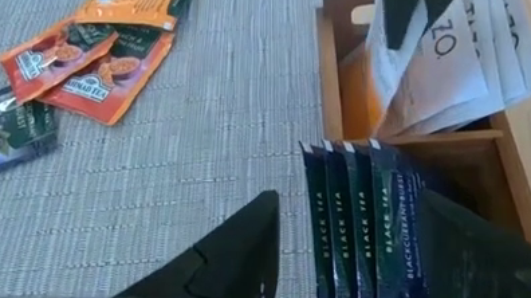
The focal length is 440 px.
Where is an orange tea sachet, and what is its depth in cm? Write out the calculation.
Position in the image: (63, 50)
Edge pixels: (10, 80), (108, 25)
Apparent size = √((108 - 10)² + (80 - 25)²) = 112 px
True size ≈ 7.4 cm
Depth = focal length × true size / apparent size = 440 × 7.4 / 112 = 29.1 cm
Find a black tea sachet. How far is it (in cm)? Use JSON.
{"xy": [314, 157], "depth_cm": 16.2}
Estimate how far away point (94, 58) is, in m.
0.285
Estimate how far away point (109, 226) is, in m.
0.235
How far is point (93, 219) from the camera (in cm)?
23.8
